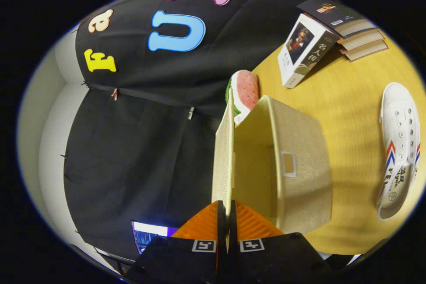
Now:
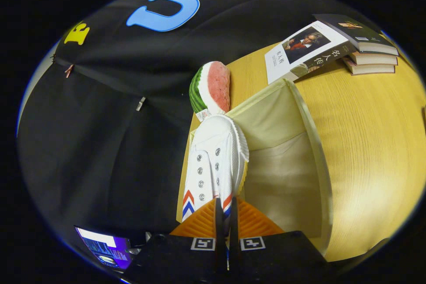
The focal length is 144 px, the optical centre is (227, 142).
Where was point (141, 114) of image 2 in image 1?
[193, 121]
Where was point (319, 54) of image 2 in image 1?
[310, 52]
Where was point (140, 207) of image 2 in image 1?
[197, 200]
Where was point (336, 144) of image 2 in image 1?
[340, 132]
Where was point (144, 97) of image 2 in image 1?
[192, 107]
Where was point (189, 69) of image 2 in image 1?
[225, 78]
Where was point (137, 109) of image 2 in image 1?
[189, 118]
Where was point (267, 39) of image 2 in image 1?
[278, 39]
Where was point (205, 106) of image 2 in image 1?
[239, 112]
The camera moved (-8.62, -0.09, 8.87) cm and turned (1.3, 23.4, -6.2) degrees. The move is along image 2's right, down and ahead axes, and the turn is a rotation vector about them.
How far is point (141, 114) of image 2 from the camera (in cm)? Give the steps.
In image 1: (193, 121)
Lens distortion: too large to triangulate
Estimated depth ~ 79.0 cm
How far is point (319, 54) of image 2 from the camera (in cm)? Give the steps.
In image 1: (310, 52)
Lens distortion: too large to triangulate
Estimated depth ~ 19.5 cm
